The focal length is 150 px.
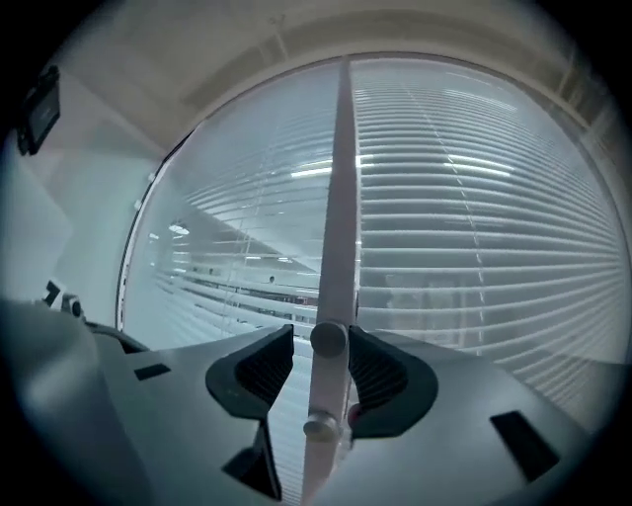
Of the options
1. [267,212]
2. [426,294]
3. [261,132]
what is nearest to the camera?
[426,294]

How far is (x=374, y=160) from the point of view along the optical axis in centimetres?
18.4

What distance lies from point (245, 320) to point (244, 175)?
0.930ft

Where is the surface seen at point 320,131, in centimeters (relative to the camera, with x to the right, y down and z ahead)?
(0.7, -23.3, 24.7)

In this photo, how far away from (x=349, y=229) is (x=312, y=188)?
0.336ft

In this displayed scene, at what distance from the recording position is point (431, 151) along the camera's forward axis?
0.16m

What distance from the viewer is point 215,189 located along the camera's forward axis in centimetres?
31.3

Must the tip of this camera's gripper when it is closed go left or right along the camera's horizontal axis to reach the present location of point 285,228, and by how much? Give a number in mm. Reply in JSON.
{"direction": "left", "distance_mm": 37}

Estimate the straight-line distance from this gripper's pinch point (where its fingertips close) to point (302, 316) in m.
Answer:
0.07

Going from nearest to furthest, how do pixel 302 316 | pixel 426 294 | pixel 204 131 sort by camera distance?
pixel 426 294 < pixel 302 316 < pixel 204 131

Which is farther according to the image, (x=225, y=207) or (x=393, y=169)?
(x=225, y=207)

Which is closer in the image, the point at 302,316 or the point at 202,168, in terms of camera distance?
the point at 302,316

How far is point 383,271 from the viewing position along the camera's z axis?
5.66 inches

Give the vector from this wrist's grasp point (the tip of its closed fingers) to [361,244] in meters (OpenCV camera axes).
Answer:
(0.055, -0.060, 0.050)

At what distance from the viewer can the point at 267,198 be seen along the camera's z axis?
0.779 feet

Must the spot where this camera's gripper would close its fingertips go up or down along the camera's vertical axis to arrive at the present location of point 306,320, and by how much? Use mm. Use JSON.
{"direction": "down", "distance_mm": 28}

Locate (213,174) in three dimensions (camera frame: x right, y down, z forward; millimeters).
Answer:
(-288, -214, 342)

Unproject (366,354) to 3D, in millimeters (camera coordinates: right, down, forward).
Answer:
(29, 60, 74)

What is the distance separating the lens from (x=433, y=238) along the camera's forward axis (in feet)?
0.45

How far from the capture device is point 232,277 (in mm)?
220

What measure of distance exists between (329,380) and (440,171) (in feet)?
0.91

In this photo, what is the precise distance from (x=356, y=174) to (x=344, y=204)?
0.05 m

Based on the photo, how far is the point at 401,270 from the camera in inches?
5.48

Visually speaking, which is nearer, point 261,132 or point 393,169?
point 393,169

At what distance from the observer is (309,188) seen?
21.3cm

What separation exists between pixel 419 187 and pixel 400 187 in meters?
0.02

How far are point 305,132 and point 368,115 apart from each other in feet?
0.43
